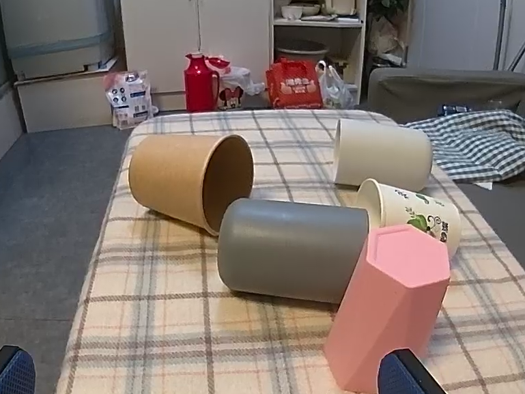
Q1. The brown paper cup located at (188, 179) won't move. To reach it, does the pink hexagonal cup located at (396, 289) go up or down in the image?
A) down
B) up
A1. B)

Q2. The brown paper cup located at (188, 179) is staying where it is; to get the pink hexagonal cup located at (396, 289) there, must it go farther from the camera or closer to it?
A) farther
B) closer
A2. A)

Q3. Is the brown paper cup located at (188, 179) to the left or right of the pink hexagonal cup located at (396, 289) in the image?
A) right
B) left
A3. B)

